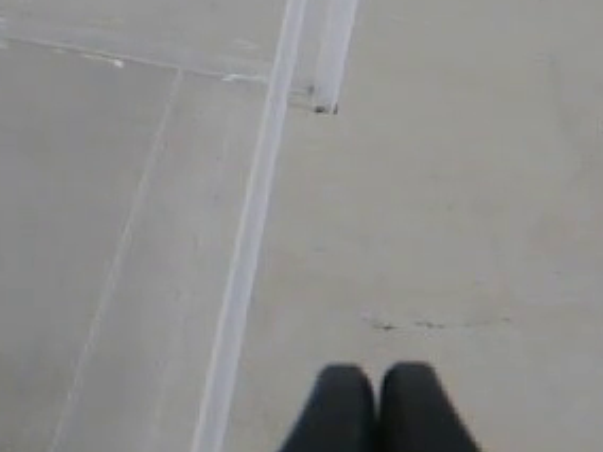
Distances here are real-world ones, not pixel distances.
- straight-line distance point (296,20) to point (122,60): 7.0 cm.
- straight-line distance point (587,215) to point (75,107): 19.6 cm.
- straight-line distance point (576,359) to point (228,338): 11.4 cm.
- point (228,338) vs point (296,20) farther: Point (296,20).
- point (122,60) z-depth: 41.2 cm.
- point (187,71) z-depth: 41.5 cm.
